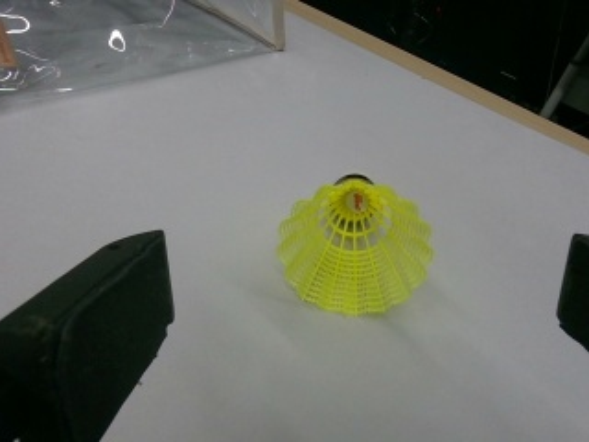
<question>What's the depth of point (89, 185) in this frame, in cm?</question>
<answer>22.6</answer>
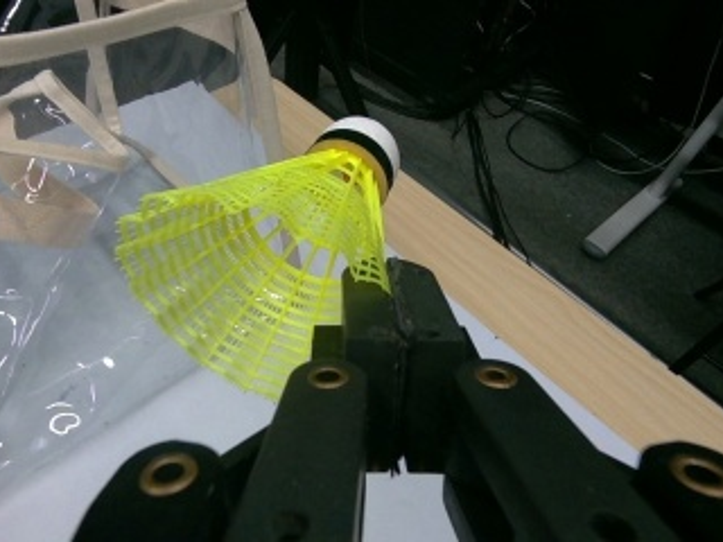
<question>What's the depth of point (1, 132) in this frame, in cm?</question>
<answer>28.7</answer>
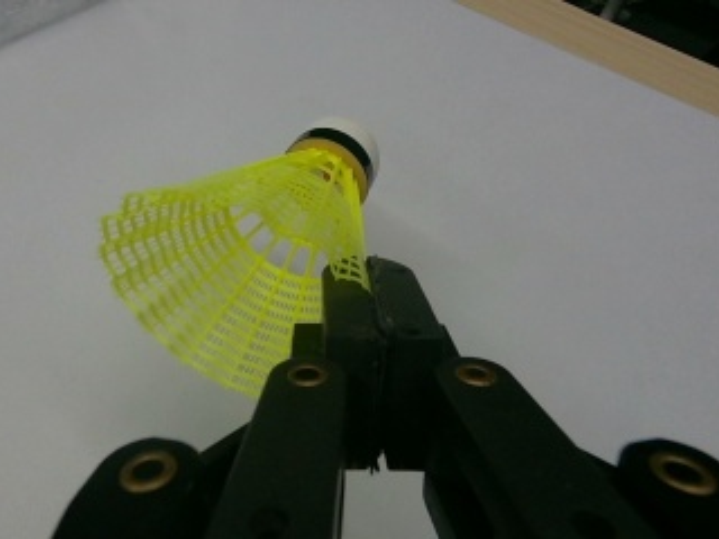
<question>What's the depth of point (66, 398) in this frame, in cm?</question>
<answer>15.5</answer>
